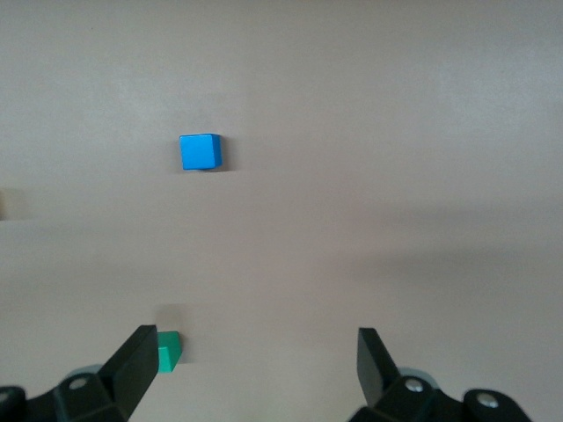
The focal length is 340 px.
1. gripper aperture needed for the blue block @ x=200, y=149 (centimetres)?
5.7 cm.
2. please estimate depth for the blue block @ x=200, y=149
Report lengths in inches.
19.3 in.
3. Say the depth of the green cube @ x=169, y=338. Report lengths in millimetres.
588 mm.
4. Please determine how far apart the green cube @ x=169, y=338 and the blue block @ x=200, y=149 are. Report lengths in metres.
0.335 m.
